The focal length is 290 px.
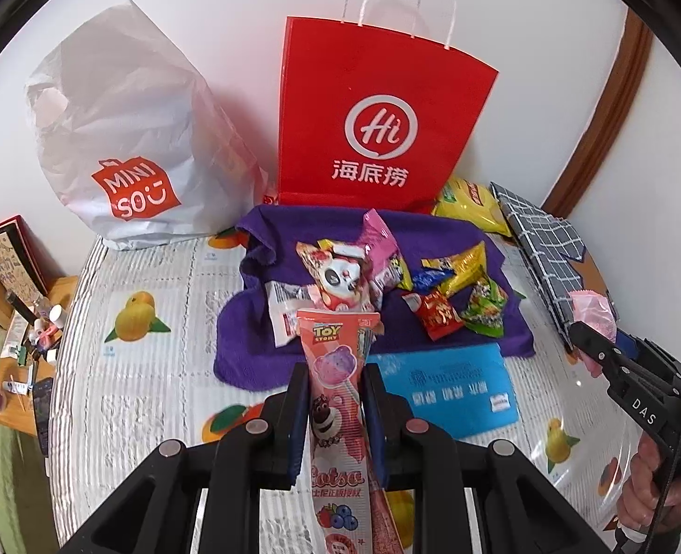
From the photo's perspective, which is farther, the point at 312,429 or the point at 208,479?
the point at 312,429

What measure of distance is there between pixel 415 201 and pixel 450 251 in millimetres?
93

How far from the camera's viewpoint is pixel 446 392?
218 millimetres

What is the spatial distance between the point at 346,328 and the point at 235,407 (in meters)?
0.185

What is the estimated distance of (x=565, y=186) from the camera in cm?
54.2

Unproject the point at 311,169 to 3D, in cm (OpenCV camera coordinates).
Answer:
(-3.5, -13.3, 33.6)

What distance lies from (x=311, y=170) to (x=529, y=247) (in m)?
0.374

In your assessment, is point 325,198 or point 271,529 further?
point 325,198

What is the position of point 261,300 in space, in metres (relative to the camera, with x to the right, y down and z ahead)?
(-0.078, 0.022, 0.276)

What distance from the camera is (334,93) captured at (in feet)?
0.847

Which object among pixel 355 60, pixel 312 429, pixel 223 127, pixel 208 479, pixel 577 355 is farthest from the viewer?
pixel 577 355

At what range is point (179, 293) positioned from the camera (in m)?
0.296

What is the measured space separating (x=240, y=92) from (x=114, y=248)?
0.279m

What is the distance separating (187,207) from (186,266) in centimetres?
7.5

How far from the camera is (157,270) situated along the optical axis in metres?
0.309

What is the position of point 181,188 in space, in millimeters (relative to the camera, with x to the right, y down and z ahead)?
(-170, -98, 266)

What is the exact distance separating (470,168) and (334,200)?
32.3 cm

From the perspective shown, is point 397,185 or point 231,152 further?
point 397,185

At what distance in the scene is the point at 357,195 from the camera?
0.376m

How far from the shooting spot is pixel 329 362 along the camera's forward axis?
0.105 metres

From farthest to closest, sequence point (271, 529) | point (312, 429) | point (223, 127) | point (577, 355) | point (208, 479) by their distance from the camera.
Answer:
point (577, 355)
point (223, 127)
point (271, 529)
point (312, 429)
point (208, 479)

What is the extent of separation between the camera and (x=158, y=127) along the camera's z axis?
0.199m

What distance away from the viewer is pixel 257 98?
34.0 centimetres
